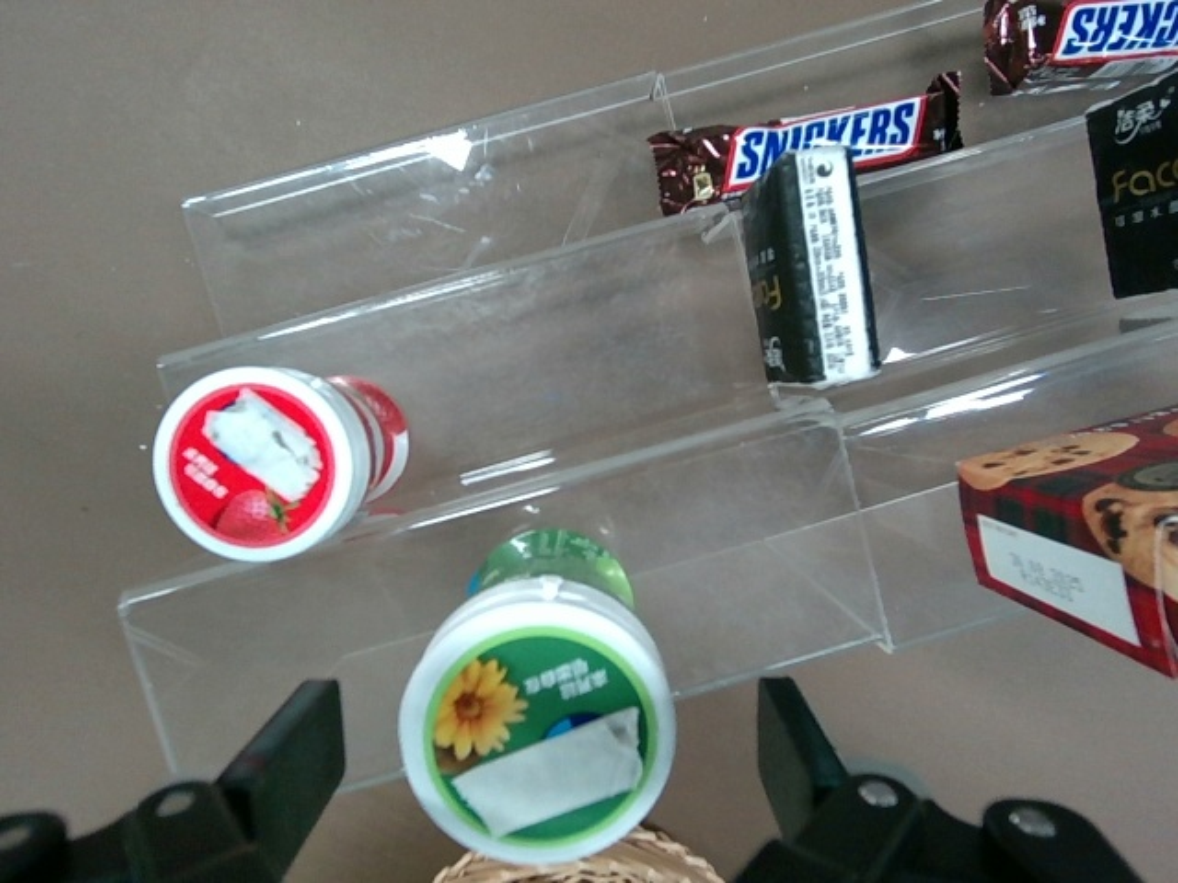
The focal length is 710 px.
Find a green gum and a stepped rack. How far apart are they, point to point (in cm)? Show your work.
Green gum: pixel (538, 720), depth ≈ 13.7 cm
Stepped rack: pixel (554, 348), depth ≈ 36.1 cm
Difference in the image plane ≈ 10.2 cm
Depth difference = 36.1 - 13.7 = 22.4 cm
Distance = √(difference in the image plane² + depth difference²) = √(10.2² + 22.4²) = 24.6 cm
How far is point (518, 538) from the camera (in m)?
0.210
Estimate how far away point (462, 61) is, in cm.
35.2
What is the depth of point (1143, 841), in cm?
39.3
